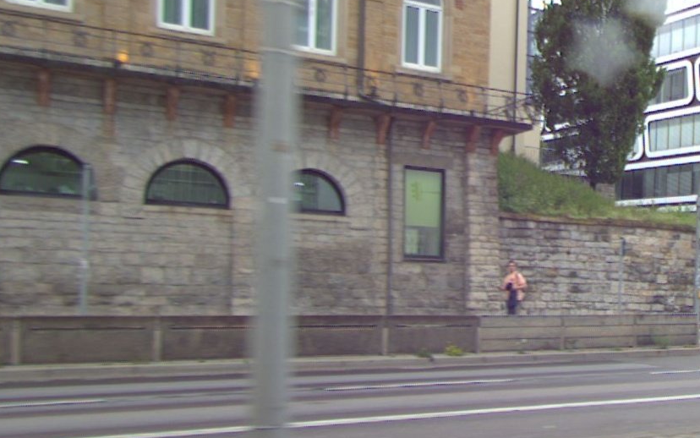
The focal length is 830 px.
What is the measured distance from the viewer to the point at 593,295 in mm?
23475

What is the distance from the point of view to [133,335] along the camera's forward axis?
51.5 feet

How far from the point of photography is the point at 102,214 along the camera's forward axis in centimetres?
1941

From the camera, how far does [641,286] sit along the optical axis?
23.9m

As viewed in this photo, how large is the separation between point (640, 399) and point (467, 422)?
3.08 m

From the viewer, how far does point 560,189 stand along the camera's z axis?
81.9 feet

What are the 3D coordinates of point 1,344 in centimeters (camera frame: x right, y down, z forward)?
(-552, 202, 1508)

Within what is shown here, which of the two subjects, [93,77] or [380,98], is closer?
[93,77]

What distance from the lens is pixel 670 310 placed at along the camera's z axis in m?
19.6

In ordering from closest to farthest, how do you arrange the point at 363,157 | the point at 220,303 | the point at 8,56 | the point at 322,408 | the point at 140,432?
the point at 140,432 < the point at 322,408 < the point at 8,56 < the point at 220,303 < the point at 363,157

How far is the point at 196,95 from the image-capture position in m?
20.2

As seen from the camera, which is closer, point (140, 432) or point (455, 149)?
point (140, 432)

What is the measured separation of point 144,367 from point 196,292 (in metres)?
4.73

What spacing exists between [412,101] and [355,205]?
310 cm

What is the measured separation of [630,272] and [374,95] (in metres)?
9.13

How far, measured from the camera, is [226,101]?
20.1 m

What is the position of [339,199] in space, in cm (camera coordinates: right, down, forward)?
(-18, -44, 2139)

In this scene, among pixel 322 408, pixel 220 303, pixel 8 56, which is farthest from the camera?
pixel 220 303

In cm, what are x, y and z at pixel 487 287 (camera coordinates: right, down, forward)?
(356, 171, 2155)

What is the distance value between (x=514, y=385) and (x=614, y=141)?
707 inches

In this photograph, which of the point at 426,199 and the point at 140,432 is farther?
the point at 426,199

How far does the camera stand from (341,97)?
67.7 feet

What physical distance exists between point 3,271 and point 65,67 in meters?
4.16
